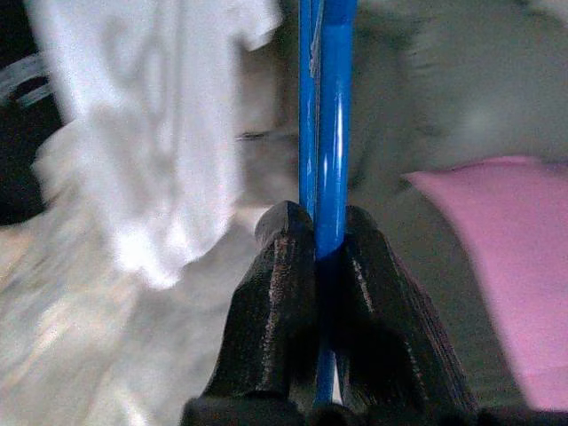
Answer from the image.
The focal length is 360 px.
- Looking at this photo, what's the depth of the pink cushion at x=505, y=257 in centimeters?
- 50.5 cm
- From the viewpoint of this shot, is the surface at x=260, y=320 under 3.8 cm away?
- no
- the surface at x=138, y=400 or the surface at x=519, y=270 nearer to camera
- the surface at x=519, y=270
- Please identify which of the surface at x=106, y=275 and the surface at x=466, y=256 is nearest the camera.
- the surface at x=466, y=256
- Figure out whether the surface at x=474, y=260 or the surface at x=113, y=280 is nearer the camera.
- the surface at x=474, y=260
